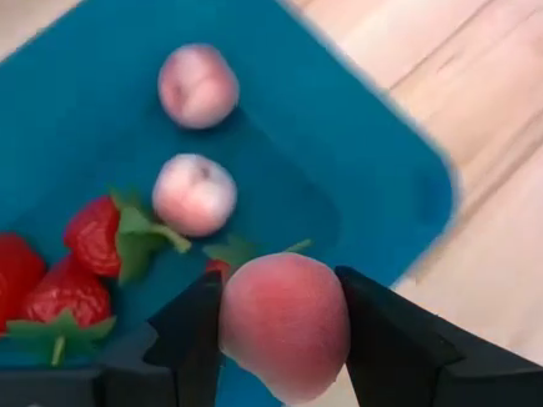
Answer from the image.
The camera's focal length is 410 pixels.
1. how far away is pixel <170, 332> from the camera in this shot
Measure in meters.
0.068
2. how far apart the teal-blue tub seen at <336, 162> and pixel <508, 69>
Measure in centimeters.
12.2
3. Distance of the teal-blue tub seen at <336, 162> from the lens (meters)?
0.170
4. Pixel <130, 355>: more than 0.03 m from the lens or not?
yep
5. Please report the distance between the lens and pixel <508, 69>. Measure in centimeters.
22.1
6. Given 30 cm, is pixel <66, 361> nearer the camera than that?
yep
